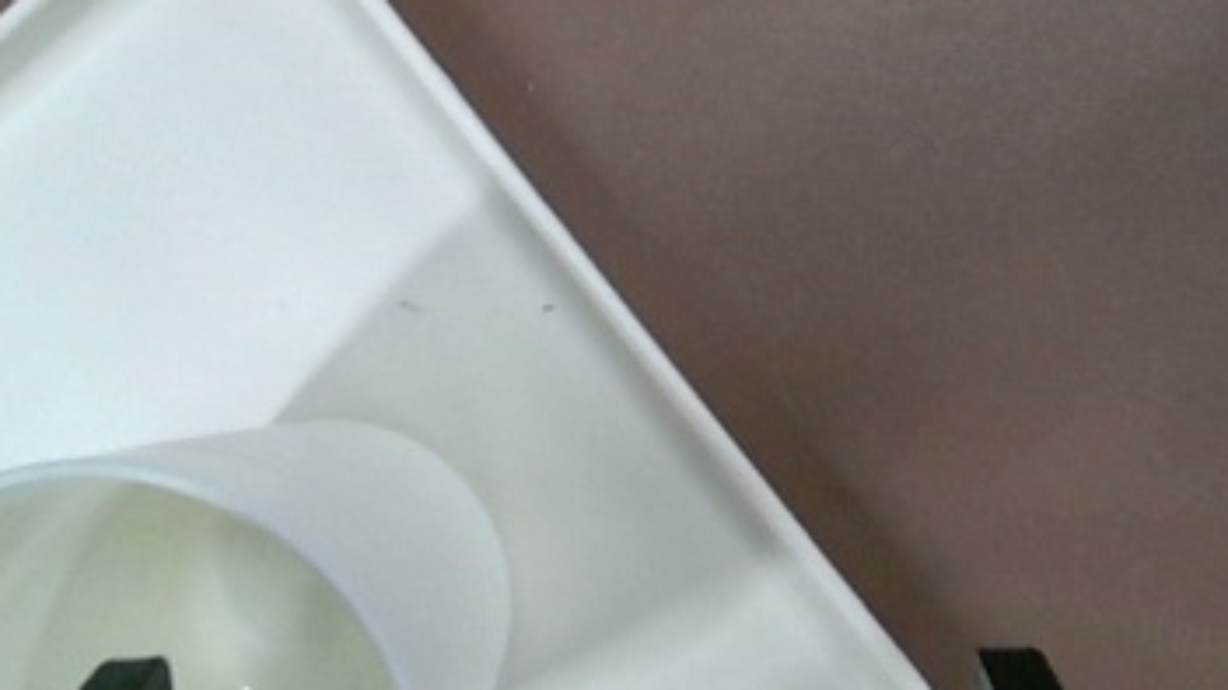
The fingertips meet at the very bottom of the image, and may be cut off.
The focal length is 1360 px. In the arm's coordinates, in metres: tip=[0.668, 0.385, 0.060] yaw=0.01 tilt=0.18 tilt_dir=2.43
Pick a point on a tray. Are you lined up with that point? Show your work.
Tray: at (64, 211)
Where the gripper would land: (644, 543)
Gap right in the picture ≈ -0.100 m
Gap up in the picture ≈ 0.056 m
Picture right, in the arm's axes = (cos(yaw), sin(yaw)) = (cos(0.01), sin(0.01)) = (1.000, 0.010)
Picture up, in the arm's axes = (-sin(yaw), cos(yaw)) = (-0.010, 1.000)
Move = gap right × picture right + gap up × picture up = -0.100 × (1.000, 0.010) + 0.056 × (-0.010, 1.000) = (-0.101, 0.055) m
New position = tip + move = (0.668, 0.385) + (-0.101, 0.055) = (0.567, 0.440) m
Distance to move = √((-0.101)² + 0.055²) = 0.115 m
Lined up (within 0.02 m)? 0.115 ≥ 0.02, so no
